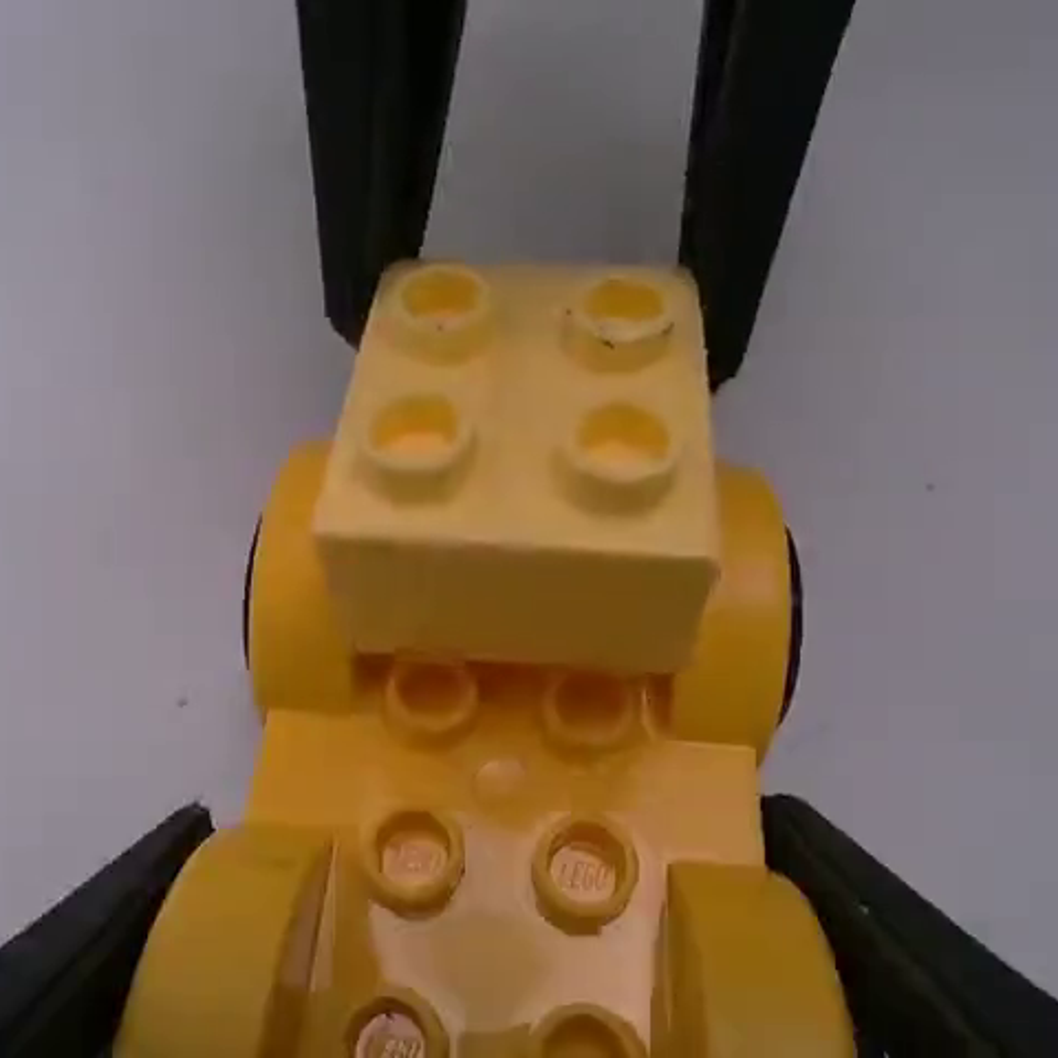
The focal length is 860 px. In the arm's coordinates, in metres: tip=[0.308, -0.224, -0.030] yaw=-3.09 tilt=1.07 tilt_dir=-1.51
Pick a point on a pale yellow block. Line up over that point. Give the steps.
Pale yellow block: pixel (519, 474)
Spot straight below the gripper: (488, 849)
Offset right in the picture ≈ 0.004 m
Offset up in the picture ≈ 0.019 m
Picture right, in the arm's axes = (cos(yaw), sin(yaw)) = (cos(-3.09), sin(-3.09)) = (-0.999, -0.052)
Picture up, in the arm's axes = (-sin(yaw), cos(yaw)) = (0.052, -0.999)
Move = offset right × picture right + offset up × picture up = 0.004 × (-0.999, -0.052) + 0.019 × (0.052, -0.999) = (-0.003, -0.019) m
Goal = tip + move = (0.308, -0.224) + (-0.003, -0.019) = (0.305, -0.243) m
Length of the move = √((-0.003)² + (-0.019)²) = 0.019 m
Lined up already (within 0.02 m)? 0.019 < 0.02, so yes
